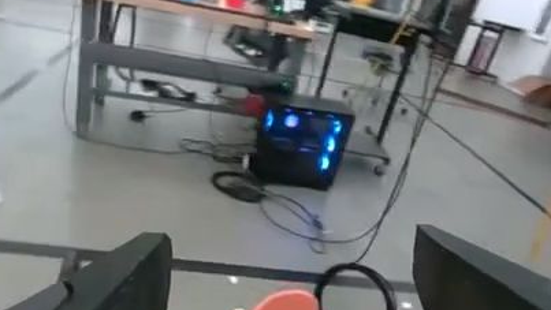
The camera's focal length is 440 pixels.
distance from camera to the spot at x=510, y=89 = 576 centimetres.
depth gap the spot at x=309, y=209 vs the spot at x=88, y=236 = 60 centimetres.
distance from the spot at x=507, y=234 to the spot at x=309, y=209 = 119 centimetres.
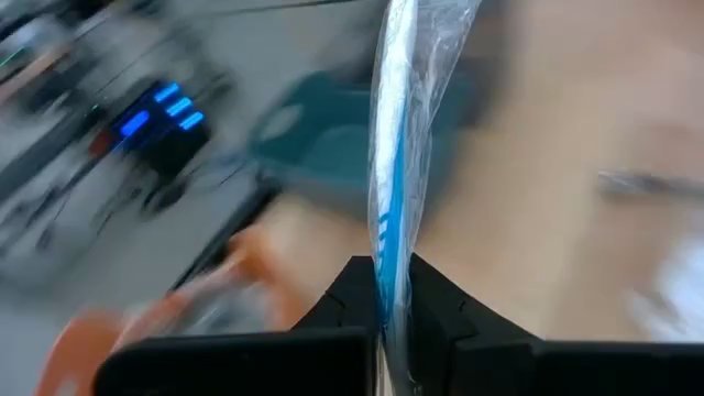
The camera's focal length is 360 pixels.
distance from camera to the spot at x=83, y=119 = 215 centimetres.
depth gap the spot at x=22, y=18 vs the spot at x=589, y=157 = 176 centimetres.
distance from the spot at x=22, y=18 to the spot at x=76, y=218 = 120 centimetres.
